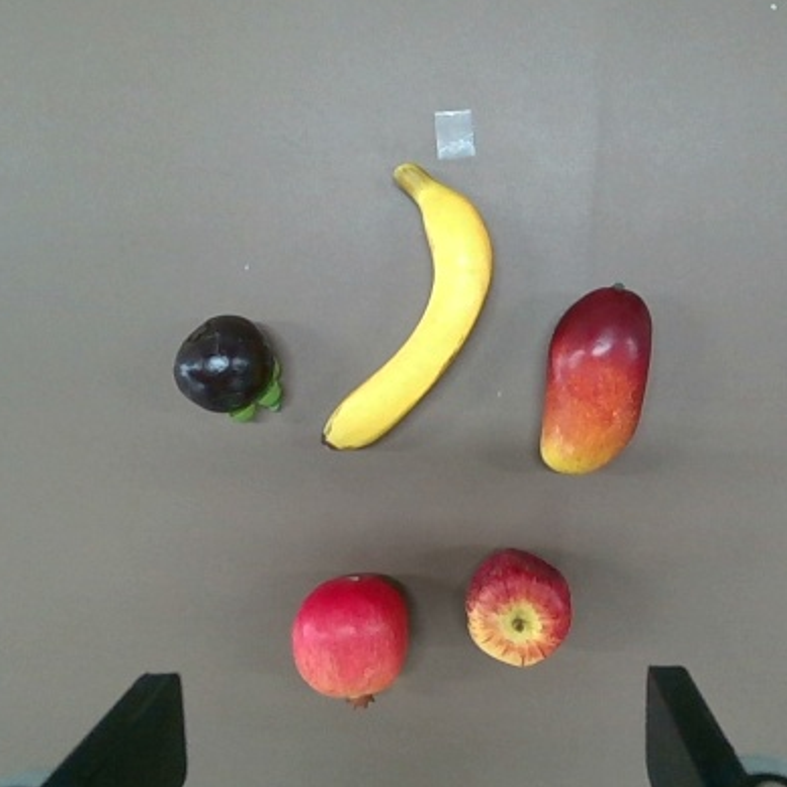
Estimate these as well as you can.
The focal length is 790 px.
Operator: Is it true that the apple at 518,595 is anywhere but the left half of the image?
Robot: yes
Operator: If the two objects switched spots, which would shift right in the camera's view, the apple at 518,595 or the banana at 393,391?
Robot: the banana
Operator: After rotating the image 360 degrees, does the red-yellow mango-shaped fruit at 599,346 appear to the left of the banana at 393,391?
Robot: no
